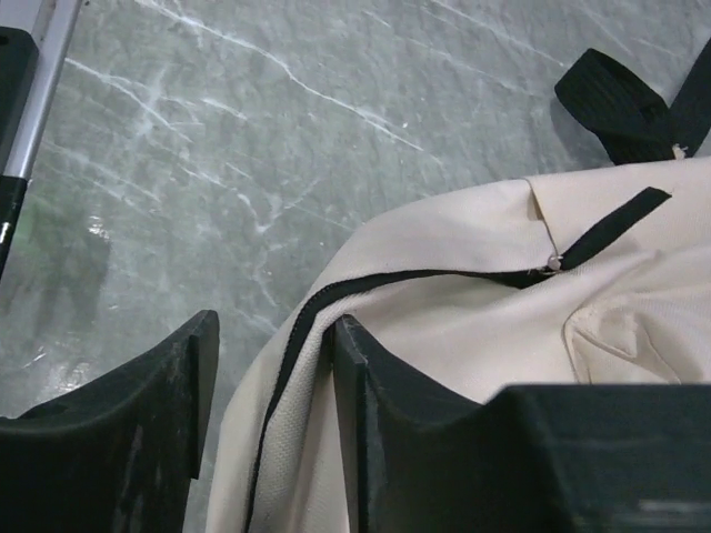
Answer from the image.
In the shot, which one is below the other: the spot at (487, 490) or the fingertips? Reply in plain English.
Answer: In the shot, the spot at (487, 490) is below the fingertips.
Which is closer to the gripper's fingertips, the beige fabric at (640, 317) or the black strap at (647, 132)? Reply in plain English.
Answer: From the fingertips, the nearer of the beige fabric at (640, 317) and the black strap at (647, 132) is the beige fabric.
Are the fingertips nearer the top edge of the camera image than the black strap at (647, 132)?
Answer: No.
